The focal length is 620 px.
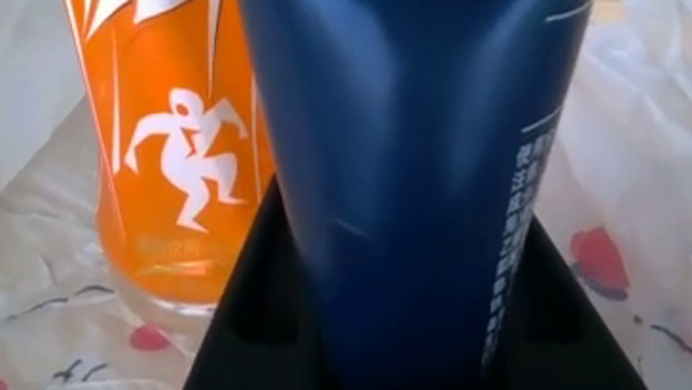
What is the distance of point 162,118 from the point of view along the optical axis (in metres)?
0.146

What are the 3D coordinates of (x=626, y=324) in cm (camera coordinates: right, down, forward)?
(8.3, 3.8, 18.6)

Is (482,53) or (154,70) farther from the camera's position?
(154,70)

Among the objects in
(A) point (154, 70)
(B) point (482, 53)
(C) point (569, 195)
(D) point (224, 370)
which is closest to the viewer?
(B) point (482, 53)

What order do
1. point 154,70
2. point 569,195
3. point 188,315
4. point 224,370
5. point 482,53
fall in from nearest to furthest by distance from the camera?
point 482,53, point 224,370, point 154,70, point 188,315, point 569,195

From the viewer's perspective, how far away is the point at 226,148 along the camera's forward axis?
15.1 cm

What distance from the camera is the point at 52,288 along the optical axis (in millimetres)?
196

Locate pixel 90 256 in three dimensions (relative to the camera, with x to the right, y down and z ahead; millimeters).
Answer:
(-84, 20, 205)

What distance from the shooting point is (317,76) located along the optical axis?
0.049 m

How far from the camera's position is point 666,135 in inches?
7.57

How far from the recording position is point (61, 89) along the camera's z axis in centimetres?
23.0

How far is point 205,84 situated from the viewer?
14.0 centimetres

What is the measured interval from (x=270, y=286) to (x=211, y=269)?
0.087 meters

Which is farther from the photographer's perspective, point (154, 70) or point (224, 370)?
point (154, 70)

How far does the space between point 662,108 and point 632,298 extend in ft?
0.197

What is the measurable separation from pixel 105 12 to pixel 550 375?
4.40 inches

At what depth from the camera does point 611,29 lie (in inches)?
8.46

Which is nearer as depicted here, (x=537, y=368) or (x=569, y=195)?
(x=537, y=368)

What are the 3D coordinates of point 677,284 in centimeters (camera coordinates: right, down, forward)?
(8.9, 2.4, 17.0)

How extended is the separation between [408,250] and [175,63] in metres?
0.094

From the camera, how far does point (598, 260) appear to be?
7.92 inches

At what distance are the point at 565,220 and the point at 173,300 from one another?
0.129 meters

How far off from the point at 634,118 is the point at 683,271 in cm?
5.4
